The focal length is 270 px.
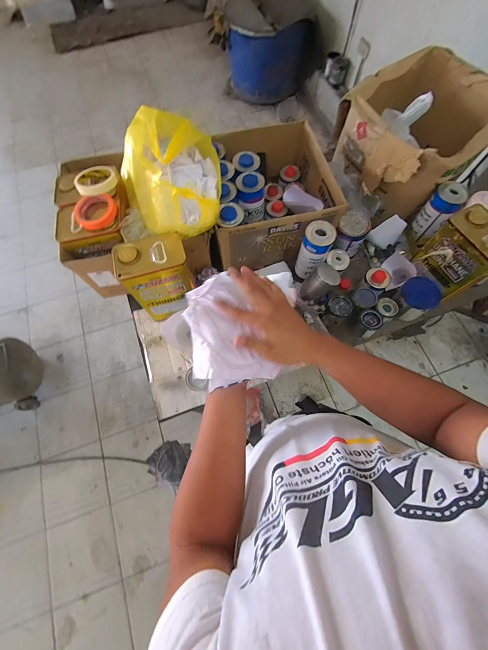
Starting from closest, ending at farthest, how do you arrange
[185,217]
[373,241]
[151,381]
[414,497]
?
[414,497], [185,217], [151,381], [373,241]

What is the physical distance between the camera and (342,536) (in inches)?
8.72

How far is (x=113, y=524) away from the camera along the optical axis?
3.971 ft

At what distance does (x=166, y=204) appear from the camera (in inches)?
23.14

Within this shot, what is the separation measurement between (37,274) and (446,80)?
214.6cm

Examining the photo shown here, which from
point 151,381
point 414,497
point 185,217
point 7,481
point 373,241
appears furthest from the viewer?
point 7,481

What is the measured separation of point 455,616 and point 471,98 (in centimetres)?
122.6

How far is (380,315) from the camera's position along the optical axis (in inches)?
29.92

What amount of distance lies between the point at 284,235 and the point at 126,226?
43.1cm

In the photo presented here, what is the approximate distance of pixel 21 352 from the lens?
1.204 meters

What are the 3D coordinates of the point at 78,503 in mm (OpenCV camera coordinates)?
(-782, 843, 1253)

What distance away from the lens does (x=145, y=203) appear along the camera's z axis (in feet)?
2.217

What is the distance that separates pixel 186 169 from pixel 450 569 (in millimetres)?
799

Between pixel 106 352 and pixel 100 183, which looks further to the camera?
pixel 106 352

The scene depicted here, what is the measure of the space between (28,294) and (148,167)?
1477 millimetres

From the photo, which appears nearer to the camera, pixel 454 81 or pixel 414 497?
pixel 414 497

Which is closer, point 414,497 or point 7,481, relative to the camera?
point 414,497

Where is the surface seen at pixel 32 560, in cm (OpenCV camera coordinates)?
(-92.2, 102.7, 115.7)

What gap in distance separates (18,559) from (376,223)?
78.97 inches

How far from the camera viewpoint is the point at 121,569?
3.767 feet

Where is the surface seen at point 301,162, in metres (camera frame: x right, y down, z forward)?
(0.202, -0.569, 0.929)

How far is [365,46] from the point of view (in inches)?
68.35

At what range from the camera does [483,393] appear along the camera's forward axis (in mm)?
1423
